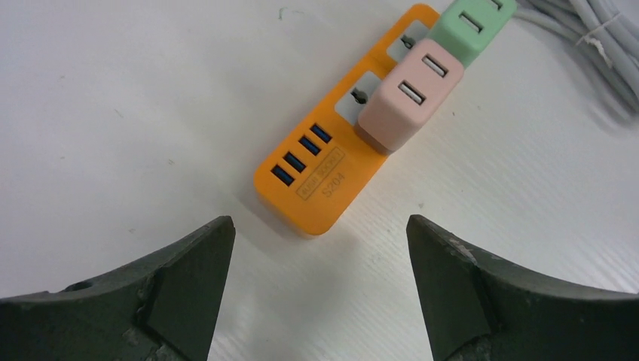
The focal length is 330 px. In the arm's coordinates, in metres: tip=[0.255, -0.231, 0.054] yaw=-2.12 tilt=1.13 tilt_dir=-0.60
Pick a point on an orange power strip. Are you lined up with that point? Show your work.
Orange power strip: at (313, 174)
Spot straight below the gripper: (317, 225)
Error right in the image ~ -0.002 m
Error up in the image ~ 0.026 m
Image right, in the arm's axes = (cos(yaw), sin(yaw)) = (cos(-2.12), sin(-2.12)) = (-0.522, -0.853)
Image up, in the arm's axes = (-sin(yaw), cos(yaw)) = (0.853, -0.522)
Move = error right * image right + error up * image up = -0.002 * (-0.522, -0.853) + 0.026 * (0.853, -0.522) = (0.023, -0.012) m
New position = tip + move = (0.255, -0.231) + (0.023, -0.012) = (0.278, -0.243) m
Distance to move = sqrt(0.023**2 + (-0.012)**2) = 0.026 m
Lined up (within 0.02 m)? 0.026 >= 0.02, so no
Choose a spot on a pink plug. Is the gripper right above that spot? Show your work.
Pink plug: at (411, 93)
Spot straight below the gripper: (317, 225)
Error right in the image ~ 0.036 m
Error up in the image ~ 0.050 m
Image right, in the arm's axes = (cos(yaw), sin(yaw)) = (cos(-2.12), sin(-2.12)) = (-0.522, -0.853)
Image up, in the arm's axes = (-sin(yaw), cos(yaw)) = (0.853, -0.522)
Move = error right * image right + error up * image up = 0.036 * (-0.522, -0.853) + 0.050 * (0.853, -0.522) = (0.024, -0.057) m
New position = tip + move = (0.255, -0.231) + (0.024, -0.057) = (0.279, -0.288) m
Distance to move = sqrt(0.024**2 + (-0.057)**2) = 0.062 m
Lined up (within 0.02 m)? 0.062 >= 0.02, so no
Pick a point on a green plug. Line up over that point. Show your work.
Green plug: at (473, 19)
Spot straight below the gripper: (317, 225)
Error right in the image ~ 0.068 m
Error up in the image ~ 0.090 m
Image right, in the arm's axes = (cos(yaw), sin(yaw)) = (cos(-2.12), sin(-2.12)) = (-0.522, -0.853)
Image up, in the arm's axes = (-sin(yaw), cos(yaw)) = (0.853, -0.522)
Move = error right * image right + error up * image up = 0.068 * (-0.522, -0.853) + 0.090 * (0.853, -0.522) = (0.041, -0.105) m
New position = tip + move = (0.255, -0.231) + (0.041, -0.105) = (0.296, -0.336) m
Distance to move = sqrt(0.041**2 + (-0.105)**2) = 0.113 m
Lined up already (within 0.02 m)? 0.113 >= 0.02, so no
